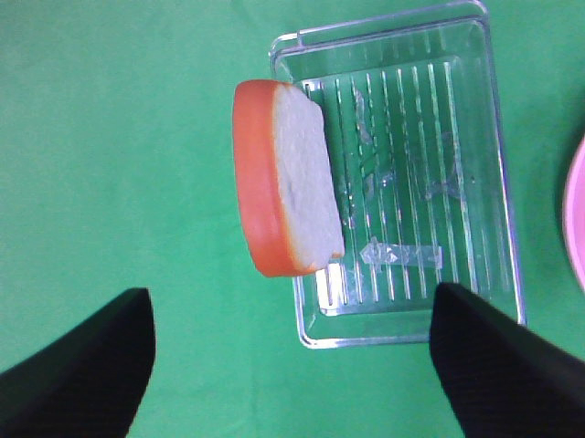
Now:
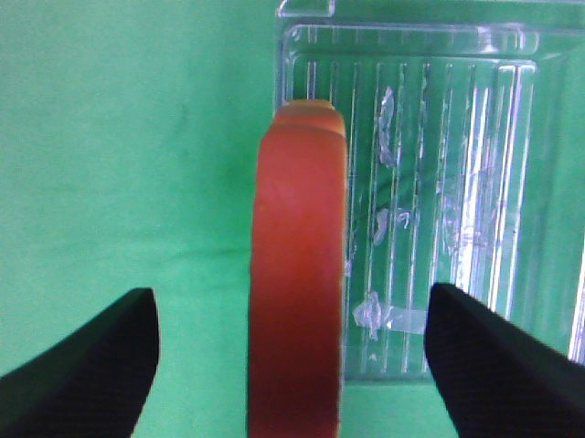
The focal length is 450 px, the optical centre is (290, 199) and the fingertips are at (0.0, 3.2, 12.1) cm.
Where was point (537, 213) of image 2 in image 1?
[488, 162]
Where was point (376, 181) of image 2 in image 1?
[361, 156]
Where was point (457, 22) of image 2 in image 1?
[390, 29]
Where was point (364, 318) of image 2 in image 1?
[369, 257]
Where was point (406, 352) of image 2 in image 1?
[406, 281]
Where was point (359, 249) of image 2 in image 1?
[358, 207]
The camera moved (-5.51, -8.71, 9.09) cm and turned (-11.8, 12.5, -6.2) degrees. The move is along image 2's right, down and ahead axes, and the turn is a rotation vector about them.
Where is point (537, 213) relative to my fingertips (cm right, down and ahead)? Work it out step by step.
In image 1: (488, 162)
Lens distortion: small
Without the rotation = (488, 162) rotated by (11.8, -12.5, 6.2) degrees = (391, 88)
Parallax in x = 391 - 537 = -146 px
Pixels from centre = 391 - 290 = 101 px
Depth = (focal length * move right - pixels from centre * move ahead) / parallax = (450 * (-5.51) - 101 * 9.09) / (-146) = (-2479.5 - 918.09) / (-146) = -3397.59 / (-146) = 23.3 cm
Right of the camera ≈ 12.6 cm
Down from the camera ≈ 0.8 cm
From the fingertips = (right, down, depth) - fingertips = (12.6, 0.8, 23.3) - (0.0, 3.2, 12.1) = (12.6, -2.4, 11.2) cm
Would the fingertips close on that exact spot? no
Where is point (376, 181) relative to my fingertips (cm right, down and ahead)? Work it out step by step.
In image 1: (361, 156)
Lens distortion: small
Without the rotation = (361, 156) rotated by (11.8, -12.5, 6.2) degrees = (272, 63)
Parallax in y = 63 - 181 = -118 px
Pixels from centre = 63 - 199 = -136 px
Depth = (focal length * move down - pixels from centre * move ahead) / parallax = (450 * (-8.71) - (-136) * 9.09) / (-118) = (-3919.5 - (-1236.24)) / (-118) = -2683.26 / (-118) = 22.7 cm
Right of the camera = (x - centre x) * depth / focal length = (376 - 290) * 22.7 / 450 = 4.3 cm
Down from the camera = (y - centre y) * depth / focal length = (181 - 199) * 22.7 / 450 = -0.9 cm
From the fingertips = (right, down, depth) - fingertips = (4.3, -0.9, 22.7) - (0.0, 3.2, 12.1) = (4.3, -4.1, 10.6) cm
Would the fingertips close on that exact spot? no
